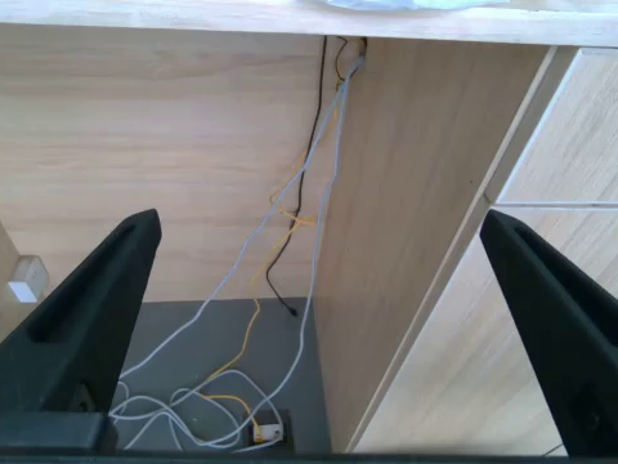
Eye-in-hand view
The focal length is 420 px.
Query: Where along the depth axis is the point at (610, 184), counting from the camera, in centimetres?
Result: around 37.7 centimetres
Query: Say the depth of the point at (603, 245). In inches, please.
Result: around 16.8 inches
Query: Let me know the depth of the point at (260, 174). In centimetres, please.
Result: around 87.3 centimetres
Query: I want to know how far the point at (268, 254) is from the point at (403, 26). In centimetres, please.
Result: around 83.8 centimetres
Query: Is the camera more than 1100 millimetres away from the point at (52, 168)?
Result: no
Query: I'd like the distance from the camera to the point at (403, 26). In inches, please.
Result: around 9.7 inches
